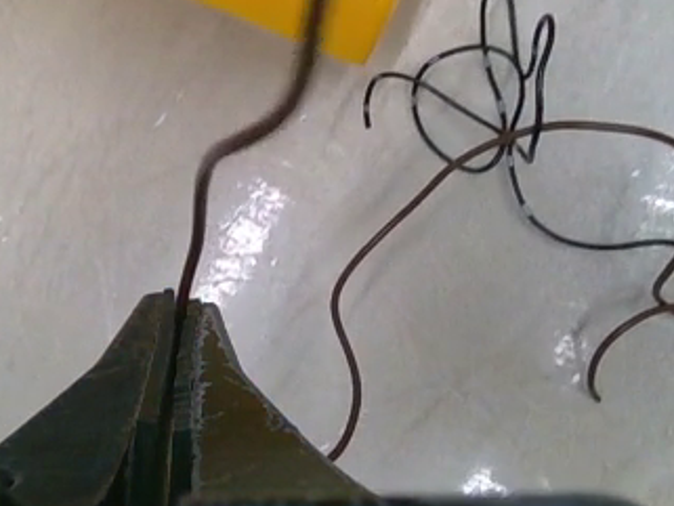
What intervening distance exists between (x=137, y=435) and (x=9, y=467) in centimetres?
1.5

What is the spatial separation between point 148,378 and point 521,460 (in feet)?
0.514

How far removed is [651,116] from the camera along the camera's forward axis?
0.219 m

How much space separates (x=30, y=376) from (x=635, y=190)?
0.184 meters

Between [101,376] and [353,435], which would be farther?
[353,435]

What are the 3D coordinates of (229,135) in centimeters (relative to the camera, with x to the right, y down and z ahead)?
(-3.1, -3.4, 23.4)

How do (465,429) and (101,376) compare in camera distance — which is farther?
(465,429)

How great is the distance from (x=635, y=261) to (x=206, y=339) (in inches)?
5.60

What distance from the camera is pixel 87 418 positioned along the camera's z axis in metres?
0.089

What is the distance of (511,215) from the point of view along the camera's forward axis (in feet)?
0.744

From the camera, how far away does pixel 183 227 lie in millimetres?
239

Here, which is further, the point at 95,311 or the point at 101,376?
the point at 95,311

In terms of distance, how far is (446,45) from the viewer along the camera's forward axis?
223mm

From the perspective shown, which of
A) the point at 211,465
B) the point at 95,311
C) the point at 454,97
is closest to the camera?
the point at 211,465

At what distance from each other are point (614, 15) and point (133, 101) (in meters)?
0.134

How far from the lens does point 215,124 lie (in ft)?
0.768

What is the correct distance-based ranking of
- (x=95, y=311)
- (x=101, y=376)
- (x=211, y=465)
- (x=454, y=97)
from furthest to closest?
1. (x=95, y=311)
2. (x=454, y=97)
3. (x=101, y=376)
4. (x=211, y=465)

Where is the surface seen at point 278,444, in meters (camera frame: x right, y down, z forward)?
(-0.006, 0.019, 0.085)

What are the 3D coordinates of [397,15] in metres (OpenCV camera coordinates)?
(0.016, -0.065, 0.223)

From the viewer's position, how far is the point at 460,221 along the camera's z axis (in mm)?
229

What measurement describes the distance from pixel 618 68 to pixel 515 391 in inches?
3.53

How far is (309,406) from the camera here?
24.1 cm

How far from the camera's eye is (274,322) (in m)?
0.240
